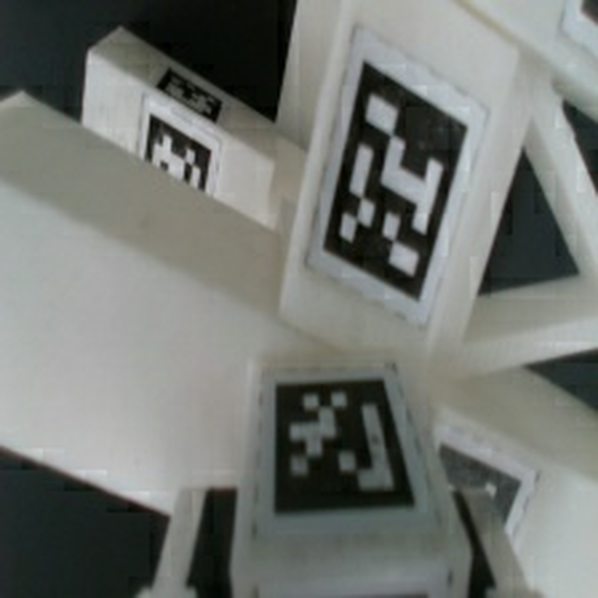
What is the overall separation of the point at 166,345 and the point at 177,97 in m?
0.070

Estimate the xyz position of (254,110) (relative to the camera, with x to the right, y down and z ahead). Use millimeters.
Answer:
(-19, -41, 167)

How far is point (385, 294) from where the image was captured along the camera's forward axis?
0.274 ft

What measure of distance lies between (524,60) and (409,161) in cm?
2.6

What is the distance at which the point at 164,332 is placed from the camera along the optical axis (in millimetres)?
90

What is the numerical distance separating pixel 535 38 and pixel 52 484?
8.41 inches

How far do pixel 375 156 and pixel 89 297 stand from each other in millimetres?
60

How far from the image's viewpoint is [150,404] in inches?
3.68

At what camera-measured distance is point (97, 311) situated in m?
0.088

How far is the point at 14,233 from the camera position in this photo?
83 mm

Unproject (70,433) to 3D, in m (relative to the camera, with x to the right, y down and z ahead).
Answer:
(-0.051, 0.017, 0.094)

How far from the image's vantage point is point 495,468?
0.293 ft

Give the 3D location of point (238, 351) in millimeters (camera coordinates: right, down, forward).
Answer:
(-14, 7, 90)

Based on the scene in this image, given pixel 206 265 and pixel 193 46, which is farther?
pixel 193 46

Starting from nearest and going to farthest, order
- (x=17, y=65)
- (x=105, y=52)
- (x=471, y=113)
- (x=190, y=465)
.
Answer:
(x=471, y=113) < (x=190, y=465) < (x=105, y=52) < (x=17, y=65)

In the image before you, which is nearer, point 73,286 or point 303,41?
point 73,286

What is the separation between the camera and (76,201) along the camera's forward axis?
0.086 metres

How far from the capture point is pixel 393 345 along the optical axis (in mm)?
86

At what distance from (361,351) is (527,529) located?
45mm

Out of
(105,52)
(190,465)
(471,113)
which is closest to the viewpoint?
(471,113)

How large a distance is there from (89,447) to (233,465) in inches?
1.26

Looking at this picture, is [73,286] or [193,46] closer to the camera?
[73,286]

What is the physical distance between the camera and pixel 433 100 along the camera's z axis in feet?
0.249
